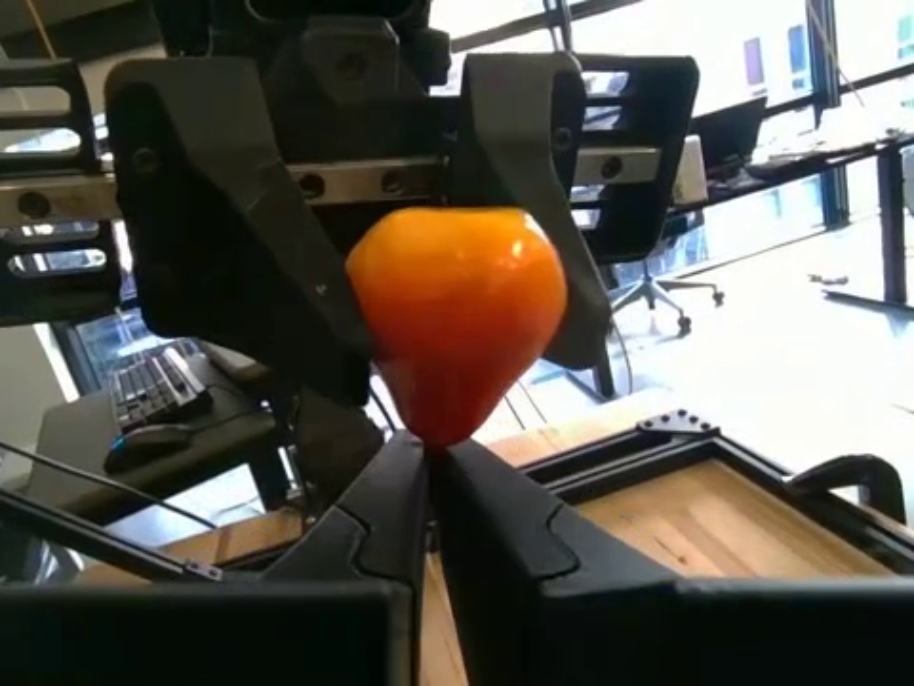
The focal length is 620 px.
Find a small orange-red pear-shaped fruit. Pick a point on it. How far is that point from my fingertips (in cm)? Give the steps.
Where the fingertips would meet: pixel (437, 447), depth ≈ 10.9 cm
Small orange-red pear-shaped fruit: pixel (456, 275), depth ≈ 7.5 cm
Ahead = object depth - fingertip depth = 7.5 - 10.9 = -3.4 cm
Right of the fingertips ≈ -0.1 cm
Down from the fingertips ≈ -2.7 cm
Straight-line distance = √(ahead² + right² + down²) = √((-3.4)² + (-0.1)² + (-2.7)²) = 4.3 cm
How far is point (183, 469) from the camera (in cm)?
85.8
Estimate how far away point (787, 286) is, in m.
3.335
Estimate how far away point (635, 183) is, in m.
0.176
